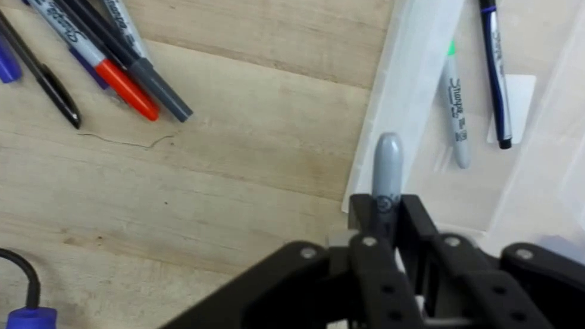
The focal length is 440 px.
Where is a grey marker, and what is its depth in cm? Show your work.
Position in the image: (388, 153)
Edge pixels: (372, 187), (401, 189)
Span in pixels = sqrt((401 - 372)**2 + (189 - 187)**2) = 29 px
Real span ~ 1.1 cm
Depth = focal length * real span / span in pixels = 440 * 1.1 / 29 = 16.7 cm
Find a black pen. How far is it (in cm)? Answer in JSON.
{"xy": [491, 32], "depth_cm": 28.4}
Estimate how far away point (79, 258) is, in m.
0.38
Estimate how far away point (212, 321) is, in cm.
9.2
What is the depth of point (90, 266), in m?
0.38
